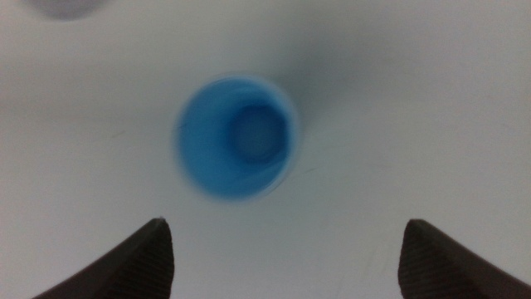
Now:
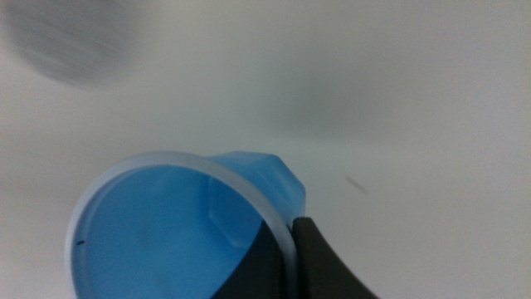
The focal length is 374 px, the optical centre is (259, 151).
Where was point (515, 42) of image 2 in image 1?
out of view
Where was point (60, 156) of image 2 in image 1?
[27, 83]
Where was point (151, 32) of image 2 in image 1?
out of view
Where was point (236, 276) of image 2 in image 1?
on the gripper
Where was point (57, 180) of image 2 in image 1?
[26, 103]
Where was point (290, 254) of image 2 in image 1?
on the gripper
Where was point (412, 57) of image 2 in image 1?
out of view
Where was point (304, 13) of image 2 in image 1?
out of view
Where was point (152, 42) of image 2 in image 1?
out of view
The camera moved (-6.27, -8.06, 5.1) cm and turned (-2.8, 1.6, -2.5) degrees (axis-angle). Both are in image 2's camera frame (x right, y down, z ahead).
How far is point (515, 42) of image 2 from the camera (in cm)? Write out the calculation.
Same point in image 1: out of view, so can't triangulate
Depth ≈ 21.2 cm
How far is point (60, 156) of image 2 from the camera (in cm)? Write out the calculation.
Same point in image 1: (27, 83)
Lens distortion: small
With the camera's turn undone = (27, 83) rotated by (2.8, -1.6, 2.5) degrees = (13, 52)
Parallax in y = 52 - 156 = -104 px
Pixels from centre = 52 - 151 = -99 px
Depth = (focal length · move down - pixels from centre · move ahead) / parallax = (374 · (-8.06) - (-99) · 5.1) / (-104) = (-3014.44 - (-504.9)) / (-104) = -2509.54 / (-104) = 24.1 cm
